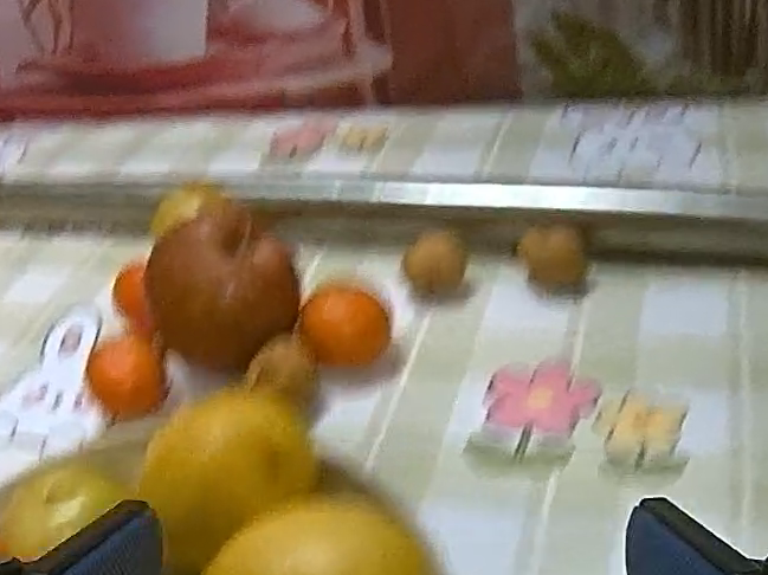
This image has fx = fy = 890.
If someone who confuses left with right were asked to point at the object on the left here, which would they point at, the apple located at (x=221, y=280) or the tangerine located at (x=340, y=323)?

the tangerine

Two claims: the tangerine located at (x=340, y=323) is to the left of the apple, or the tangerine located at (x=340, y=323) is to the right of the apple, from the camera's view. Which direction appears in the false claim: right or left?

left

